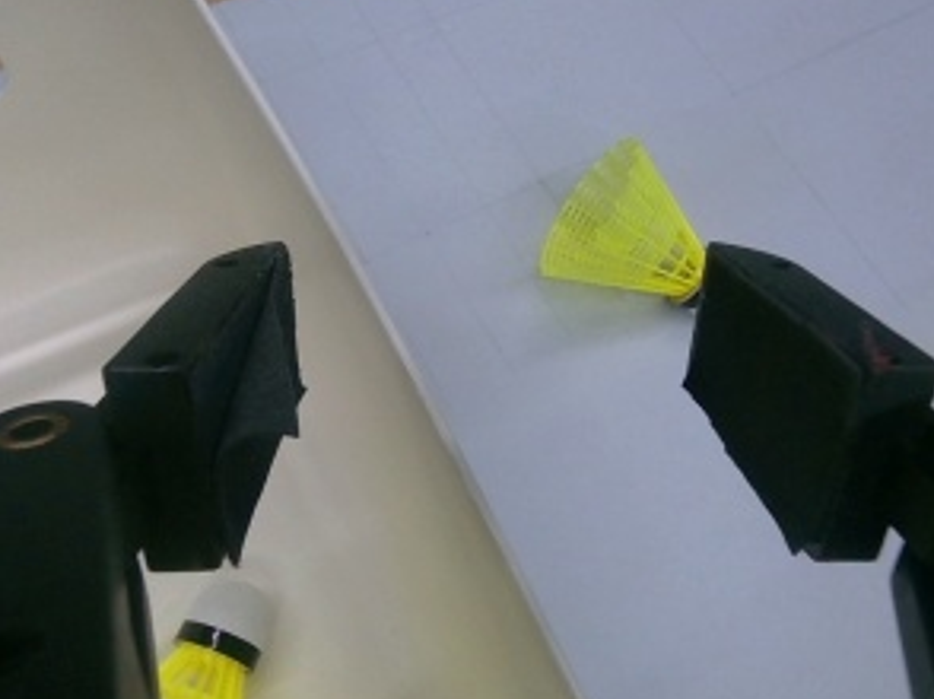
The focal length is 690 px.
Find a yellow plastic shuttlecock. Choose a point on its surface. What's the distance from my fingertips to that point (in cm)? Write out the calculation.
Where the fingertips would meet: at (494, 307), depth ≈ 10.8 cm
Yellow plastic shuttlecock: at (624, 246), depth ≈ 26.1 cm
Forward = object depth - fingertip depth = 26.1 - 10.8 = 15.3 cm
Right of the fingertips ≈ 5.6 cm
Down from the fingertips ≈ -3.0 cm
Total distance = sqrt(forward^2 + right^2 + down^2) = sqrt(15.3^2 + 5.6^2 + (-3.0)^2) = 16.6 cm
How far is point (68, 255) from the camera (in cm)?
25.6
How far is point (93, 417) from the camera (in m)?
0.075
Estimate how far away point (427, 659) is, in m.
0.240
